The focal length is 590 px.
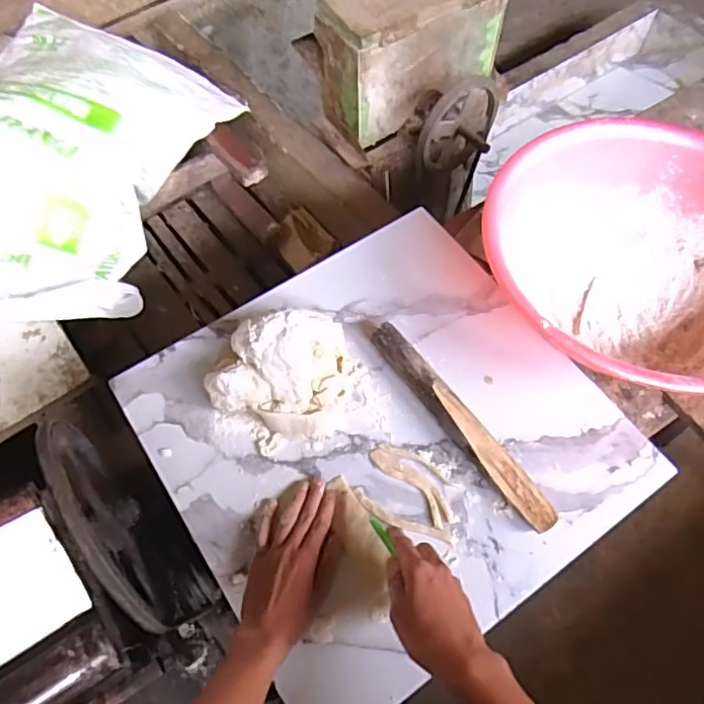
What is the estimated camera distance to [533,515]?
2.050 ft

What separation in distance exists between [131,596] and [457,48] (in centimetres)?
105.2

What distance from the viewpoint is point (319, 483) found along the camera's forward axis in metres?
0.667

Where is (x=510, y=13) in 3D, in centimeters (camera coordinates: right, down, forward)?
(66.9, -142.8, 247.1)

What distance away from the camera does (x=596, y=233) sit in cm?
82.9

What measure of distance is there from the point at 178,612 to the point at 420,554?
0.427 m

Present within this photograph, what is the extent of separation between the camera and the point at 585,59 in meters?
2.084

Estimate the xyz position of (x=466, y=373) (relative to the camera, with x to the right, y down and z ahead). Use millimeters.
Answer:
(145, 27, 734)

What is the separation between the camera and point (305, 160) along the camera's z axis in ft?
3.994

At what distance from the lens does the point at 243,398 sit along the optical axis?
2.246ft

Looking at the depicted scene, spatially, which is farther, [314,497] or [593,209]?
[593,209]

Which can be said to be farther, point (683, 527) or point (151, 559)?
point (683, 527)

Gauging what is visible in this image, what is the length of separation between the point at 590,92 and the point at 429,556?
2.187 metres

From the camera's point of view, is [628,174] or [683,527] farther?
[683,527]

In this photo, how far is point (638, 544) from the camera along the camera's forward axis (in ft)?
4.572

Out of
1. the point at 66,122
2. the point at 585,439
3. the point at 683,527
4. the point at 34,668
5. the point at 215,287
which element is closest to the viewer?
the point at 34,668

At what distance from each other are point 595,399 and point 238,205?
2.867 feet

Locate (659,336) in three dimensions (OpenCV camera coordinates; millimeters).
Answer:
(406, -20, 753)

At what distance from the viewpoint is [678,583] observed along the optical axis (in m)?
1.376

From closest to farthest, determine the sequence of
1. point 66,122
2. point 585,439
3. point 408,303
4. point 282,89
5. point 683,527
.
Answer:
point 585,439
point 408,303
point 66,122
point 683,527
point 282,89

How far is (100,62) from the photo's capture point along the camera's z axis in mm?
1062

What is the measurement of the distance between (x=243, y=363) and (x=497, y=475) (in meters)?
0.317

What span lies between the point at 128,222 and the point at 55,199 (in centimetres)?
11.4
